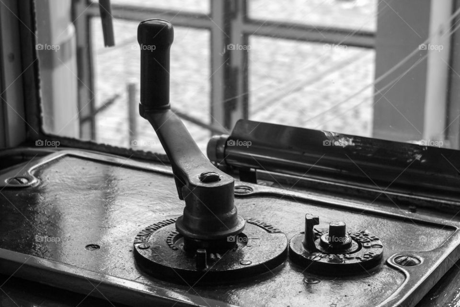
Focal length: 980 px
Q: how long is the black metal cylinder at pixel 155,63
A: 104 mm
